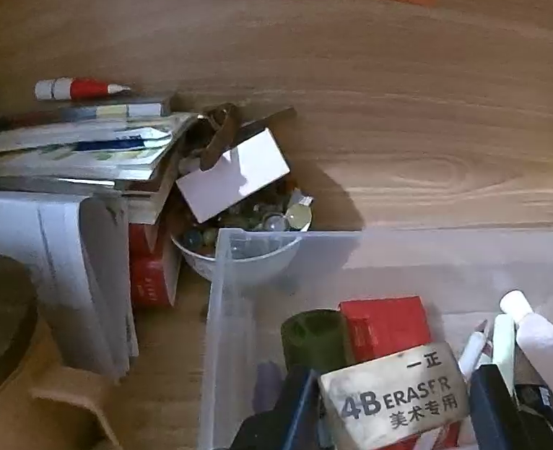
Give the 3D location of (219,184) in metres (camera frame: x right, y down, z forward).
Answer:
(-0.037, -0.026, 0.284)

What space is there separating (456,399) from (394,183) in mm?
272

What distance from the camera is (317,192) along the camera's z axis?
0.359m

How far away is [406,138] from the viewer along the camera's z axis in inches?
13.47

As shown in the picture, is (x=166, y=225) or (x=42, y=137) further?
(x=166, y=225)

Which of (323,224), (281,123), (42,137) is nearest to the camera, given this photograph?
(42,137)

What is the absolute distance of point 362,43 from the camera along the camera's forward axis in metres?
0.299

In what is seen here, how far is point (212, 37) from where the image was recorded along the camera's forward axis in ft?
0.950

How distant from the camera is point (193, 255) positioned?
0.289 m

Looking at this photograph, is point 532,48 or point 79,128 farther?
point 532,48

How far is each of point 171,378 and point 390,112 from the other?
0.808 ft

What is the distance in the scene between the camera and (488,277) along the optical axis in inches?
11.10

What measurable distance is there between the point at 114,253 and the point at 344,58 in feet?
0.658

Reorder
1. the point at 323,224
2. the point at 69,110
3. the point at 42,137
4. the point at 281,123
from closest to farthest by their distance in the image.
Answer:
the point at 42,137, the point at 69,110, the point at 281,123, the point at 323,224

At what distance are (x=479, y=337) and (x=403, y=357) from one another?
0.168 metres

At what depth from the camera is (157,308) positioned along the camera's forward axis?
315 mm

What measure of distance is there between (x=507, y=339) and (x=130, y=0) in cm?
35.7

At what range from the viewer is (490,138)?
0.346 m

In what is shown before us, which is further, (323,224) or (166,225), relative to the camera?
(323,224)

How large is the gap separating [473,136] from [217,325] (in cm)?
26.7

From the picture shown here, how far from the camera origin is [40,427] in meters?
0.165

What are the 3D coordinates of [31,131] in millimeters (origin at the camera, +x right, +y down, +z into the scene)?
(-157, -60, 247)

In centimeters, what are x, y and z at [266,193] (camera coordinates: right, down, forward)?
(-0.8, -2.3, 32.0)
